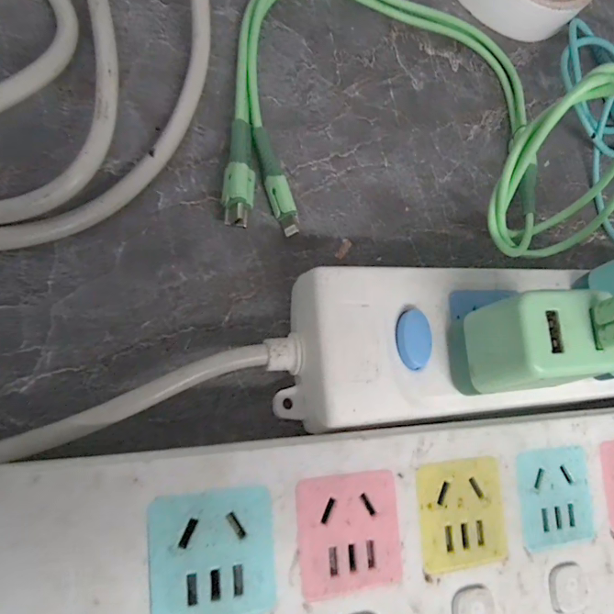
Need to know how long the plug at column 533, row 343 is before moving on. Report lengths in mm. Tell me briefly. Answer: That's around 41 mm.
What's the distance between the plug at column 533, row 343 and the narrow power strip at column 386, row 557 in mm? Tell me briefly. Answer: Best guess: 78 mm.
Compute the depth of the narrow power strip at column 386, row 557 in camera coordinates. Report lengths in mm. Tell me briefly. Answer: Around 194 mm.
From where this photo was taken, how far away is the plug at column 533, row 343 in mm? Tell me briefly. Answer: I'd estimate 182 mm.
